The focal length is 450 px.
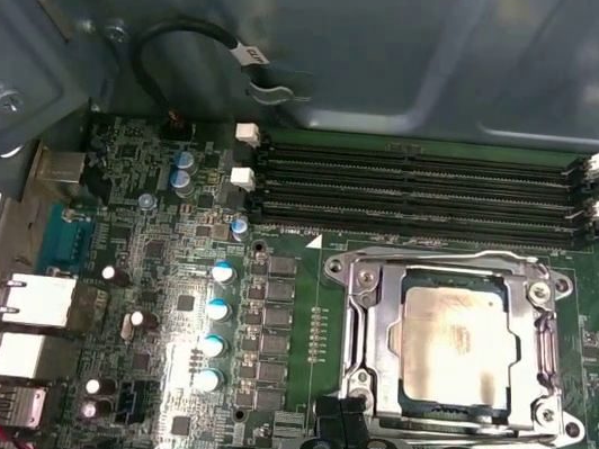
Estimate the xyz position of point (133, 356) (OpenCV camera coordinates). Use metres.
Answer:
(-0.064, 0.051, 0.172)

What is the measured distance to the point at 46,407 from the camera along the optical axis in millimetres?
154

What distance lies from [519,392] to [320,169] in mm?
118

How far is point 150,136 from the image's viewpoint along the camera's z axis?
0.665ft

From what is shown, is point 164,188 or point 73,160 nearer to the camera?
point 73,160

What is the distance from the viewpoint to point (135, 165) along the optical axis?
198 mm

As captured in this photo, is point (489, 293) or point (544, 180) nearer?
point (489, 293)

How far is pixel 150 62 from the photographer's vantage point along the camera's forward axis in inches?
6.66

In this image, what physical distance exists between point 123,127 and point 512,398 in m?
0.196

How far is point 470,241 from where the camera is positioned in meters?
0.185

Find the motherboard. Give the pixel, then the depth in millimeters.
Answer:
(292, 310), 177 millimeters

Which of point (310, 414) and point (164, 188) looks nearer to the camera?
point (310, 414)

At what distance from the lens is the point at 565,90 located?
6.52 inches

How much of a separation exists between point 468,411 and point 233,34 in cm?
16.0

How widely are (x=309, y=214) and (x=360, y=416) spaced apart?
3.29 inches

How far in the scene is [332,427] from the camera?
0.129 meters

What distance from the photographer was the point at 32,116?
14.1 cm

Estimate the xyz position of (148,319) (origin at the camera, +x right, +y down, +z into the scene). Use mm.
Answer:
(-57, 36, 169)
